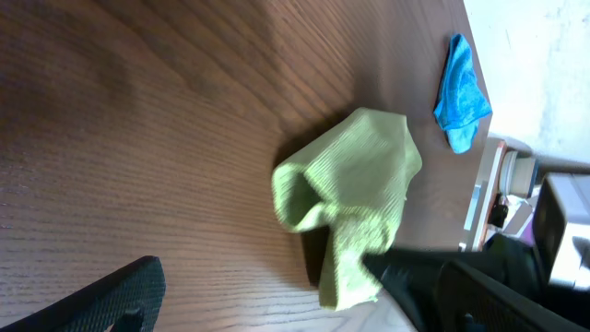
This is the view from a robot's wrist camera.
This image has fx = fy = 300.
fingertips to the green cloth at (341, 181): 13cm
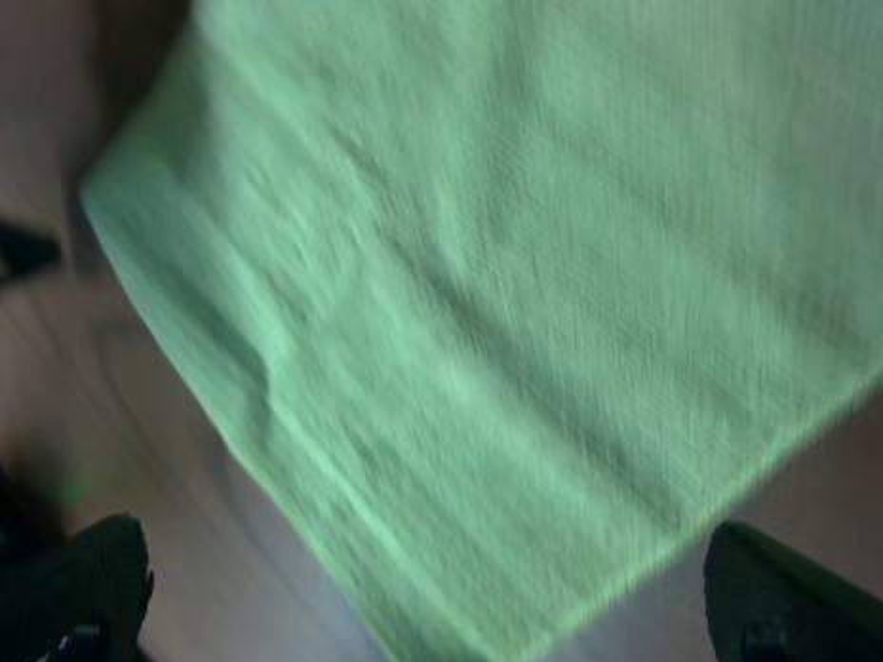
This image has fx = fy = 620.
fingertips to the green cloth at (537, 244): 15cm
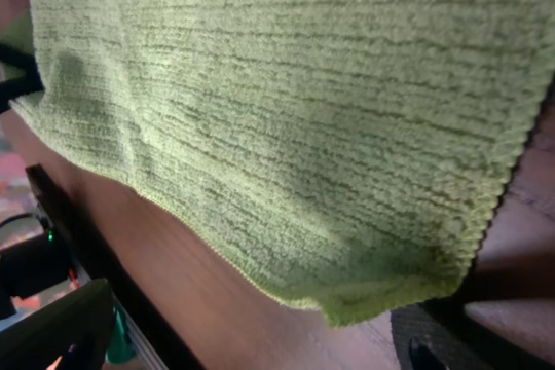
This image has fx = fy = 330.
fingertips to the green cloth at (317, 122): 5cm
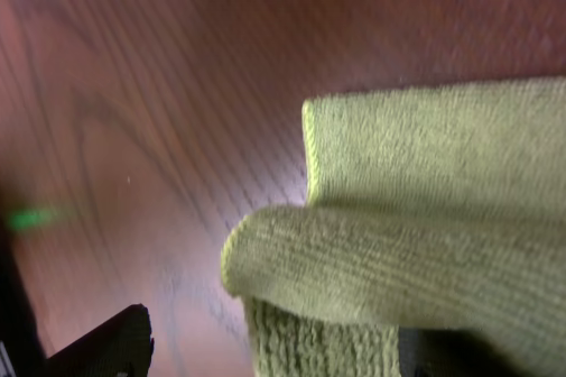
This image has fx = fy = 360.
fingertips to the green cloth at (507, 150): 8cm
